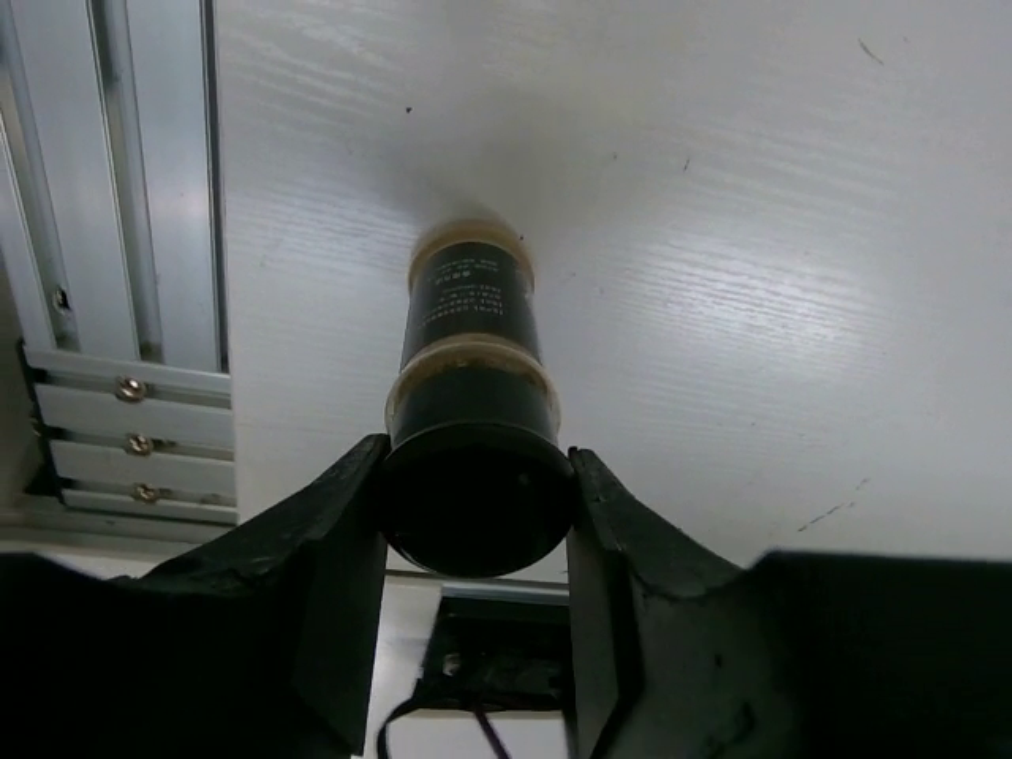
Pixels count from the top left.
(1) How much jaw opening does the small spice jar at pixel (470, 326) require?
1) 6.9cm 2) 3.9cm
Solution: 2) 3.9cm
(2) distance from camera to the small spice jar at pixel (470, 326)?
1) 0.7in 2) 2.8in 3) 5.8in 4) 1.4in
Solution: 3) 5.8in
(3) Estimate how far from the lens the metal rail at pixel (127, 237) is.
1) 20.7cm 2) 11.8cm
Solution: 1) 20.7cm
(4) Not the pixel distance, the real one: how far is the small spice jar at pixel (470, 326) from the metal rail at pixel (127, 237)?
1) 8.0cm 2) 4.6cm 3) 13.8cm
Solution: 3) 13.8cm
